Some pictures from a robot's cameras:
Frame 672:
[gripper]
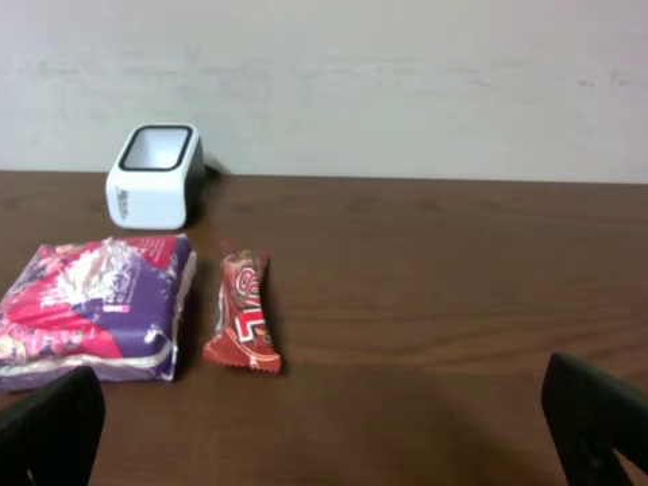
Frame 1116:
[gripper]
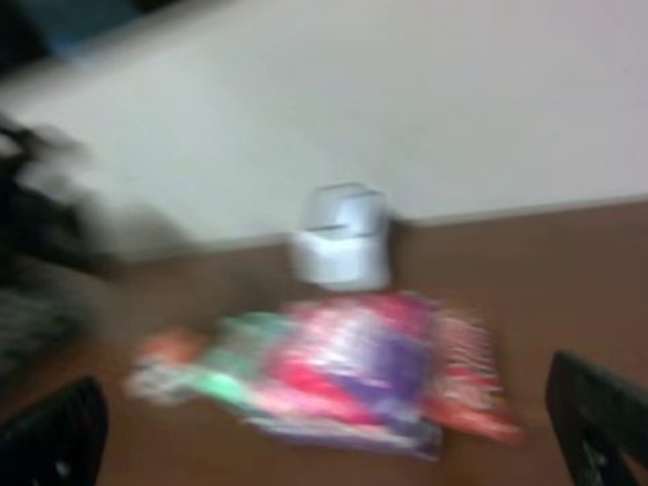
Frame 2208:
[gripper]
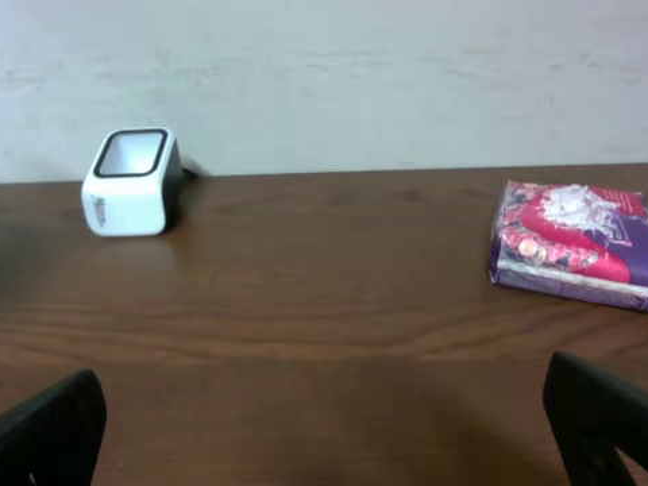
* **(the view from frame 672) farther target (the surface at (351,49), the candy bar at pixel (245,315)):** The surface at (351,49)
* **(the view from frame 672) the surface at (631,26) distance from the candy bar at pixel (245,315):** 518mm
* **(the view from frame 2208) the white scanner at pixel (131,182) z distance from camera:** 444mm
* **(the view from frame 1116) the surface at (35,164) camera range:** 330mm
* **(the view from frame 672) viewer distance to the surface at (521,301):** 381mm
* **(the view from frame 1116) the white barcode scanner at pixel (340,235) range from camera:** 513mm
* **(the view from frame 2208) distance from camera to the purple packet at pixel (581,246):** 341mm
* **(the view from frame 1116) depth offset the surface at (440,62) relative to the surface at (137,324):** -82mm
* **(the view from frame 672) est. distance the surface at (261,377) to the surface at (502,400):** 165mm
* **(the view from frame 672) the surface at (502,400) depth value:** 294mm
